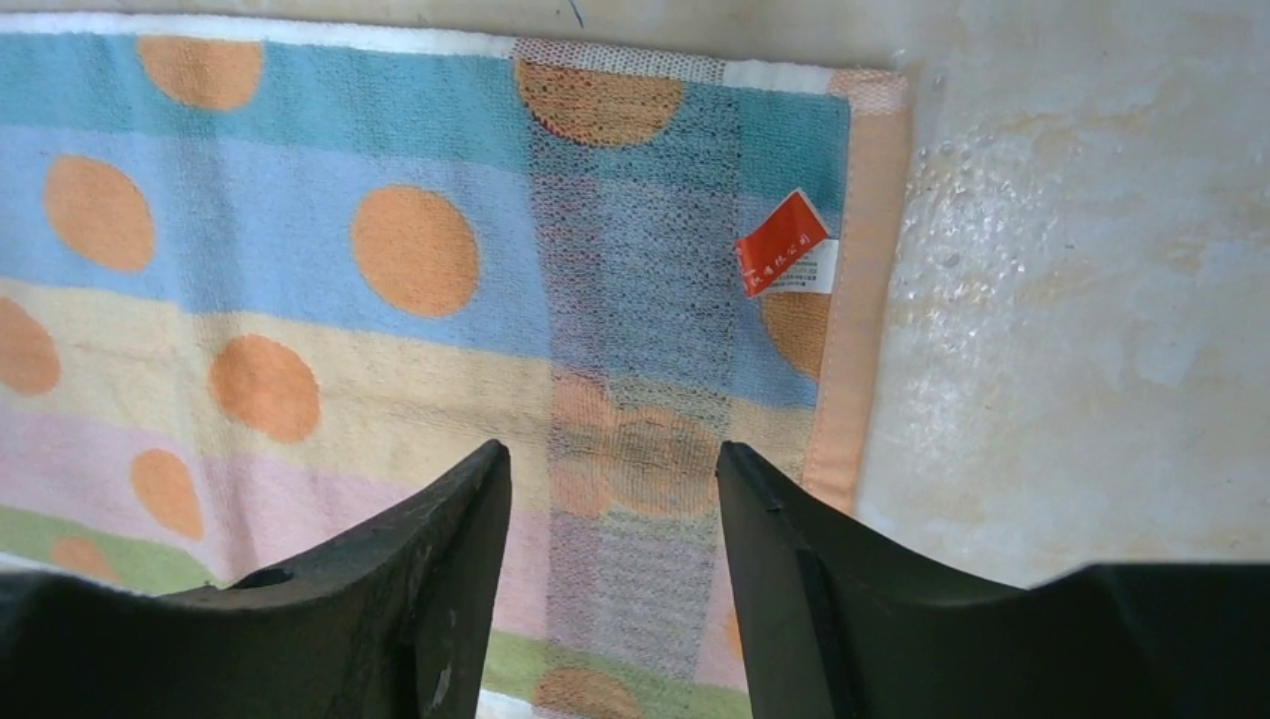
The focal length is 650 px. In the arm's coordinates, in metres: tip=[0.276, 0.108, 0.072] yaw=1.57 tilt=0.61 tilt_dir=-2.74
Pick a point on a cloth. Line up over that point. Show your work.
Cloth: at (367, 235)
Going straight down, the gripper lands at: (671, 373)
Offset right in the image: about -0.104 m
Offset up in the image: about 0.039 m
Image right, in the arm's axes = (cos(yaw), sin(yaw)) = (cos(1.57), sin(1.57)) = (0.001, 1.000)
Image up, in the arm's axes = (-sin(yaw), cos(yaw)) = (-1.000, 0.001)
Move = offset right * image right + offset up * image up = -0.104 * (0.001, 1.000) + 0.039 * (-1.000, 0.001) = (-0.039, -0.104) m
Target = tip + move = (0.276, 0.108) + (-0.039, -0.104) = (0.237, 0.004) m
Length of the move = sqrt((-0.039)^2 + (-0.104)^2) = 0.111 m
Lined up already (within 0.02 m)? 0.111 >= 0.02, so no
